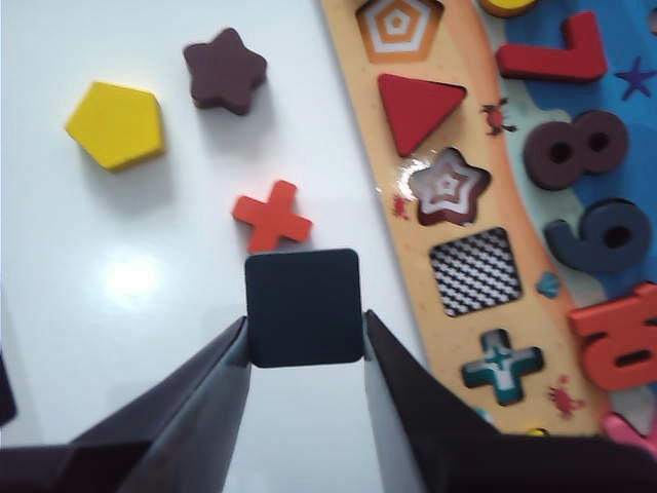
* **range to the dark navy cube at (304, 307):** 11.4 cm
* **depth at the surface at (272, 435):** 20.8 cm
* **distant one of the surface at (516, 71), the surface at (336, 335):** the surface at (516, 71)
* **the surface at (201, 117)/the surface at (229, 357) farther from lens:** the surface at (201, 117)
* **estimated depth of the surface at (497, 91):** 19.8 cm
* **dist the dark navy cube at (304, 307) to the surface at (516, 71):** 14.1 cm
